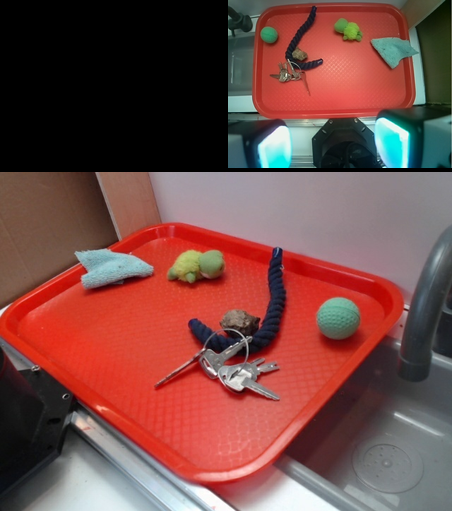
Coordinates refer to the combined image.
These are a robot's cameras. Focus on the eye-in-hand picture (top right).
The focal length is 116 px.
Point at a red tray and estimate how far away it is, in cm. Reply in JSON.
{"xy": [343, 98], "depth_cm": 29.9}
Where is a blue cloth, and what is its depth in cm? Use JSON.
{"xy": [394, 51], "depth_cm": 29.3}
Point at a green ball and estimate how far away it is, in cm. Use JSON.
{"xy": [269, 35], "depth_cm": 28.1}
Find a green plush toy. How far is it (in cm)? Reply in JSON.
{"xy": [349, 30], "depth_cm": 28.1}
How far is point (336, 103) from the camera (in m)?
0.297
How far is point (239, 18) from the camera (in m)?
0.280
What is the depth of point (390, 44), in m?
0.296
